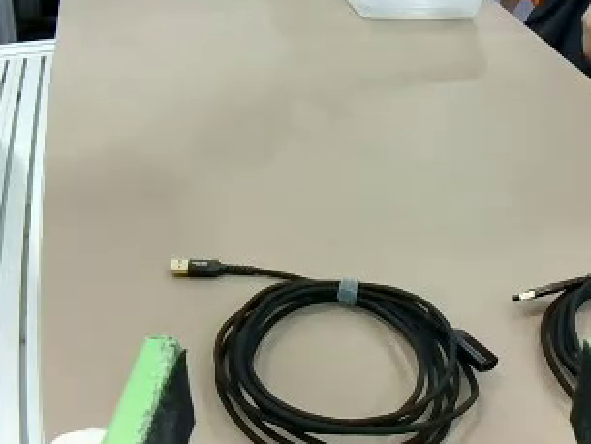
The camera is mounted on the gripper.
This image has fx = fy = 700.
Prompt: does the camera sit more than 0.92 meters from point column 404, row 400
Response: No.

